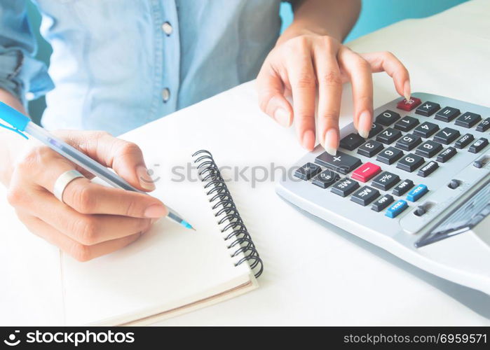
What's the distance from my viewpoint to the spiral notebook at [168, 257]?
38.9 cm
Estimate the camera's range to the red calculator key at [366, 172].
41.3 cm
Which object has the greater depth, pixel [325, 147] or pixel [164, 291]?
pixel [325, 147]
